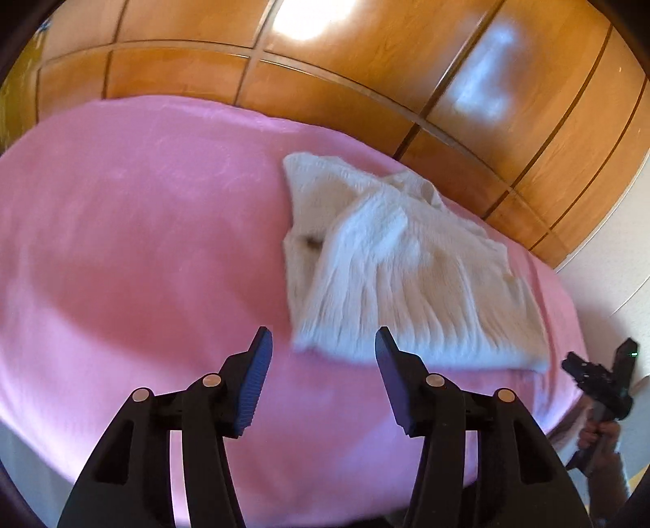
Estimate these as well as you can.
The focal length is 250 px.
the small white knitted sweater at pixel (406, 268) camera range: 26.1 centimetres.
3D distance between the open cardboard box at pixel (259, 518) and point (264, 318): Not found.
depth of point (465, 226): 42.2 centimetres.
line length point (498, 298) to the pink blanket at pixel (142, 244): 45.0 centimetres.
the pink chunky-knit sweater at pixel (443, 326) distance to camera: Not in frame.
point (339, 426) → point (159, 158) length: 34.0 centimetres.
